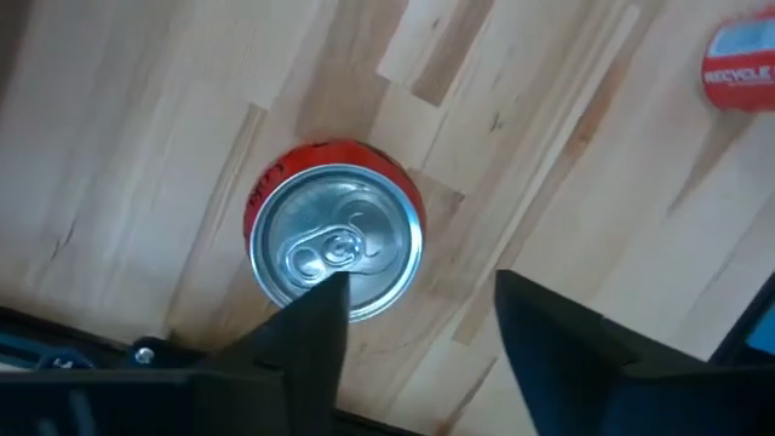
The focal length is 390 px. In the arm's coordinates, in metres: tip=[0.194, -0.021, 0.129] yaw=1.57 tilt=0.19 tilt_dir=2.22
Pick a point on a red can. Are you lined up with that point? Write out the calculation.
Red can: pixel (337, 230)
Where the gripper would land: (412, 267)
Offset right in the image ≈ -0.024 m
Offset up in the image ≈ 0.013 m
Image right, in the arm's axes = (cos(yaw), sin(yaw)) = (cos(1.57), sin(1.57)) = (0.001, 1.000)
Image up, in the arm's axes = (-sin(yaw), cos(yaw)) = (-1.000, 0.001)
Move = offset right × image right + offset up × image up = -0.024 × (0.001, 1.000) + 0.013 × (-1.000, 0.001) = (-0.013, -0.024) m
Goal = tip + move = (0.194, -0.021) + (-0.013, -0.024) = (0.181, -0.045) m
Length of the move = √((-0.013)² + (-0.024)²) = 0.027 m
Lined up (within 0.02 m)? 0.027 ≥ 0.02, so no
